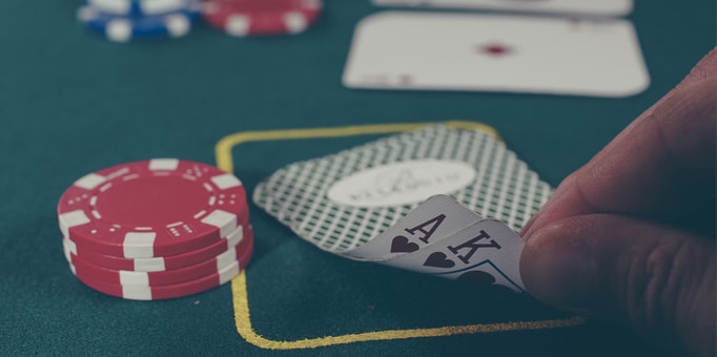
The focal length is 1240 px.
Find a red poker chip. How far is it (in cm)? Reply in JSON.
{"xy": [152, 209], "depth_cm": 25.3}
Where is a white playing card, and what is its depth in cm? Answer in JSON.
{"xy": [496, 54], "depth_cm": 37.3}
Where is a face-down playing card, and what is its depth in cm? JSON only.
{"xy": [398, 190], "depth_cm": 28.7}
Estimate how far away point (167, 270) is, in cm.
24.4
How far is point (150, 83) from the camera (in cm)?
35.3
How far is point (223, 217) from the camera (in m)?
0.25
